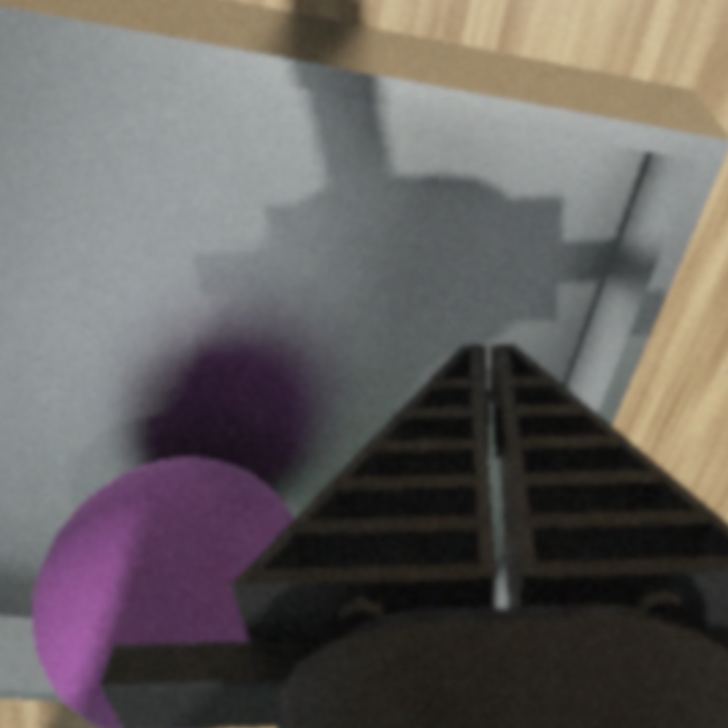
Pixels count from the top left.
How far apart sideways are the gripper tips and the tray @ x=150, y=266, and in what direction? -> 7.9 centimetres left
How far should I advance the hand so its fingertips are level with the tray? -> 4.7 centimetres
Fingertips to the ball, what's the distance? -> 9.4 centimetres
